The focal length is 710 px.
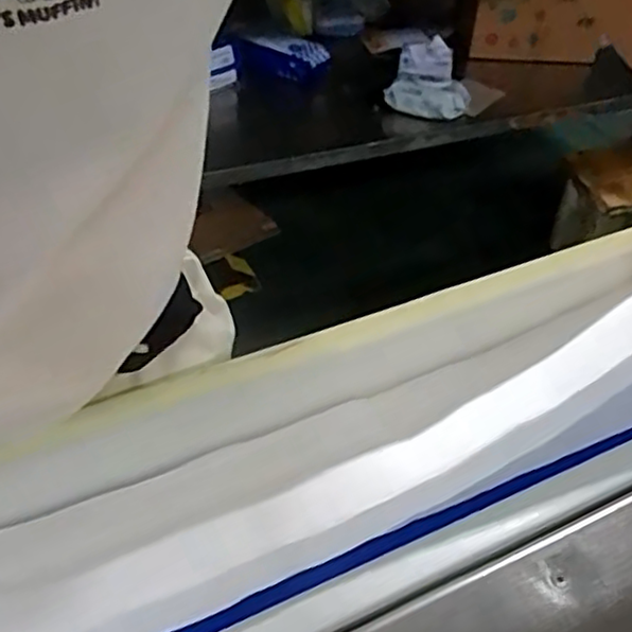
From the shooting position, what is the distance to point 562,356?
52.6 centimetres

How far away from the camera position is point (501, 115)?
72.57 inches

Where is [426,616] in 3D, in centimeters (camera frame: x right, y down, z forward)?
(12.7, 34.3, 80.0)

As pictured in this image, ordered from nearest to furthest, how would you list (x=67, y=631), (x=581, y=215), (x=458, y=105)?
1. (x=67, y=631)
2. (x=458, y=105)
3. (x=581, y=215)

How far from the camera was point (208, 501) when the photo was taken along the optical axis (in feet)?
1.536

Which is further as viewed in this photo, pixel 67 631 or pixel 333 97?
pixel 333 97

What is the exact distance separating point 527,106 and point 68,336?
173.1cm

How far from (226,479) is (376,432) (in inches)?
4.39

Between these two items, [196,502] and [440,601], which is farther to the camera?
[440,601]

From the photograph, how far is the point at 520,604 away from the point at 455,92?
119.3 cm

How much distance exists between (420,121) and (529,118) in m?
0.379

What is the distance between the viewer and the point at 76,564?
0.437 metres

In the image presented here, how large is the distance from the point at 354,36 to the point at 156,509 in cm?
168.2

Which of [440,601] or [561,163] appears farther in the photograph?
[561,163]

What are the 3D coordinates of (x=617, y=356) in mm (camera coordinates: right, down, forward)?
(232, 31, 537)

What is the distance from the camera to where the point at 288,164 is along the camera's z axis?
1546mm

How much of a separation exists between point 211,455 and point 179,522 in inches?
1.84

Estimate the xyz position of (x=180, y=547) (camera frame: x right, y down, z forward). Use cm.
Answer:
(-8.6, 14.8, 45.4)

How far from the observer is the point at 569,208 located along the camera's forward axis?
5.895 ft

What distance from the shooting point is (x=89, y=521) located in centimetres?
44.7

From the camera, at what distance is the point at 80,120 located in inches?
9.59

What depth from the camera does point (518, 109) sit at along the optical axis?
184.2 centimetres

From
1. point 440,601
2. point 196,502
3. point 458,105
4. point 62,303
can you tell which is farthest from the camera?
point 458,105
